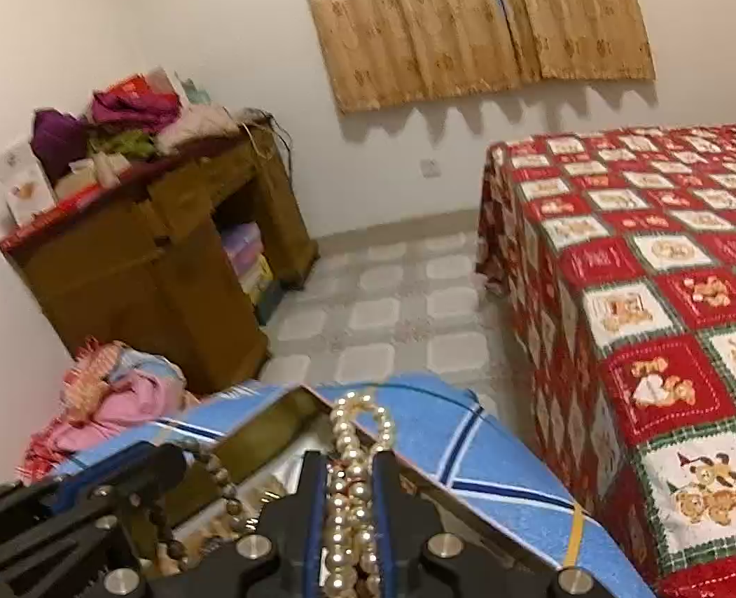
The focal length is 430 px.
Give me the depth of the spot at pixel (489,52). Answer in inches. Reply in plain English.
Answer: From the viewpoint of this photo, the spot at pixel (489,52) is 62.5 in away.
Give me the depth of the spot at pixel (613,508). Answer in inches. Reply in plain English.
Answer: From the viewpoint of this photo, the spot at pixel (613,508) is 10.5 in away.
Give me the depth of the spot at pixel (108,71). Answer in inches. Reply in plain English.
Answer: From the viewpoint of this photo, the spot at pixel (108,71) is 60.2 in away.
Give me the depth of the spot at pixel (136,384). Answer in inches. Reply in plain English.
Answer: From the viewpoint of this photo, the spot at pixel (136,384) is 40.8 in away.
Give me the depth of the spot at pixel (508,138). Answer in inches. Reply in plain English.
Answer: From the viewpoint of this photo, the spot at pixel (508,138) is 72.7 in away.
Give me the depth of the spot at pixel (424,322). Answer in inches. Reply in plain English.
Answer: From the viewpoint of this photo, the spot at pixel (424,322) is 58.9 in away.
